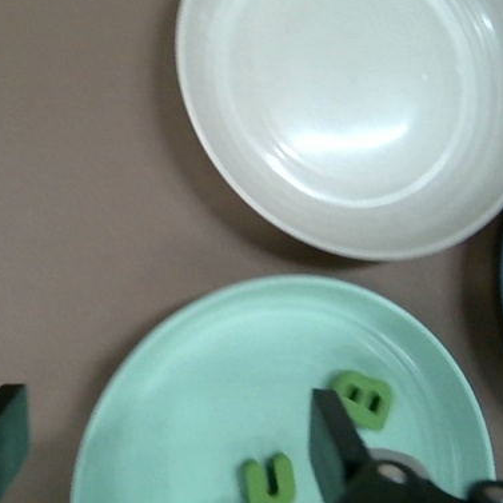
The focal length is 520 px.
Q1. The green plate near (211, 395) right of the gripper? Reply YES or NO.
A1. YES.

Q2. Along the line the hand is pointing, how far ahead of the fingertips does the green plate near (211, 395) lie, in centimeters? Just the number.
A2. 8.3

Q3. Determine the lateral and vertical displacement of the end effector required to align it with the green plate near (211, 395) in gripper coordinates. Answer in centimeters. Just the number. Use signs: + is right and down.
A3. 1.5, 3.0

